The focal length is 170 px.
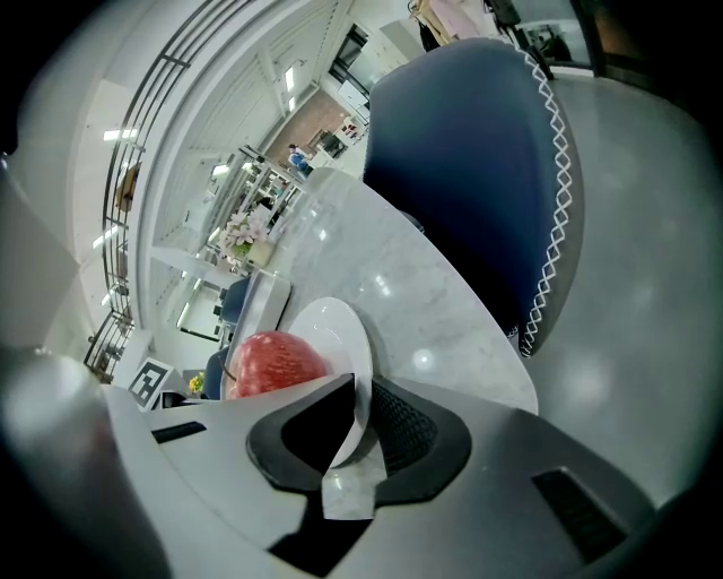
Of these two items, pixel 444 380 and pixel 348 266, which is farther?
pixel 348 266

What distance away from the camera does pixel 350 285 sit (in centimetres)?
16.9

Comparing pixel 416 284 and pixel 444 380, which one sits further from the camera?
pixel 416 284

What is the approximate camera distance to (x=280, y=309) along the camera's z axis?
0.261 metres

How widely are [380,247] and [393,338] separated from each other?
8.8 centimetres

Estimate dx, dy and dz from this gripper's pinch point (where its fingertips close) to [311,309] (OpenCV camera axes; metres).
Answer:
(-0.043, -0.040, 0.054)

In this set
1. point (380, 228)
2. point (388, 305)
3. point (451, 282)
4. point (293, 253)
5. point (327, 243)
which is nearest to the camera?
point (451, 282)

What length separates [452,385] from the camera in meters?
0.078

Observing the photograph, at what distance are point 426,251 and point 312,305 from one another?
0.368 feet

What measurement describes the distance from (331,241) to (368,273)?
115 millimetres

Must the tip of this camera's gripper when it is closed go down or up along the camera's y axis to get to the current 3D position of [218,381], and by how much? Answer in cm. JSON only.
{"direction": "down", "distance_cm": 27.2}

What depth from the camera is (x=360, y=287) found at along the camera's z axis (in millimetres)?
156

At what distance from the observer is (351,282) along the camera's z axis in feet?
0.555

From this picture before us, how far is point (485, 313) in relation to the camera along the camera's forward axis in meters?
0.079

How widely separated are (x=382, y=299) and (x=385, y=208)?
0.355ft

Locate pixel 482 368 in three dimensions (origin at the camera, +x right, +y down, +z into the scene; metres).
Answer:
(0.059, 0.036, 0.071)

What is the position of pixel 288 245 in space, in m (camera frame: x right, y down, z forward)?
(-0.202, -0.136, 0.431)

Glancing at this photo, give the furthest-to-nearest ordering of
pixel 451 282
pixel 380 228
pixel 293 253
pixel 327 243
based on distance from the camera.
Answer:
pixel 293 253, pixel 327 243, pixel 380 228, pixel 451 282

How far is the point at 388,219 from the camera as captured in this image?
0.539ft

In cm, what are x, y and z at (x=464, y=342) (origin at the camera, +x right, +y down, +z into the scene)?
(5.4, 2.5, 8.2)

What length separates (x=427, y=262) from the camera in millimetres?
115

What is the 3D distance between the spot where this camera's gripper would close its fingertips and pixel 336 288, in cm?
10.1

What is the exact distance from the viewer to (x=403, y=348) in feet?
0.347

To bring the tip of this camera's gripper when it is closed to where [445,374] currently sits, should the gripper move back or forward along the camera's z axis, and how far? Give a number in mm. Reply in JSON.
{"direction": "back", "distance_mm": 24}

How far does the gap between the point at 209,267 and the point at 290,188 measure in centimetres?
201.8

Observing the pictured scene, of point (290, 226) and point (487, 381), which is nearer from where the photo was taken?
point (487, 381)

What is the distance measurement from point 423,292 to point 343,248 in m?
0.128
